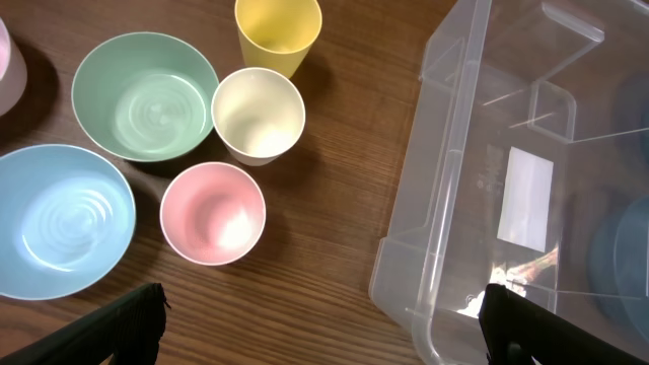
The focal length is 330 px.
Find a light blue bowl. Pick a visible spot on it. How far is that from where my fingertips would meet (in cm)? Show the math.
Where the fingertips would meet: pixel (322, 299), depth ≈ 9.5 cm
Light blue bowl: pixel (61, 223), depth ≈ 29.1 cm
Ahead = object depth − fingertip depth = 29.1 − 9.5 = 19.6 cm
Right of the fingertips ≈ -23.5 cm
Down from the fingertips ≈ 0.2 cm
Distance = √(ahead² + right² + down²) = √(19.6² + (-23.5)² + 0.2²) = 30.6 cm
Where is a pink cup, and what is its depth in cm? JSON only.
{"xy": [214, 214], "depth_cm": 32.0}
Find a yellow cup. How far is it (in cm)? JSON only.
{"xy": [279, 31], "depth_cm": 35.4}
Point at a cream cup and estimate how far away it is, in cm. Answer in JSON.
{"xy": [259, 113], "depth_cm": 33.9}
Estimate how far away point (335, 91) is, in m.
0.38
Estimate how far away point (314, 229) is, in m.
0.35
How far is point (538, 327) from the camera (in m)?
0.07
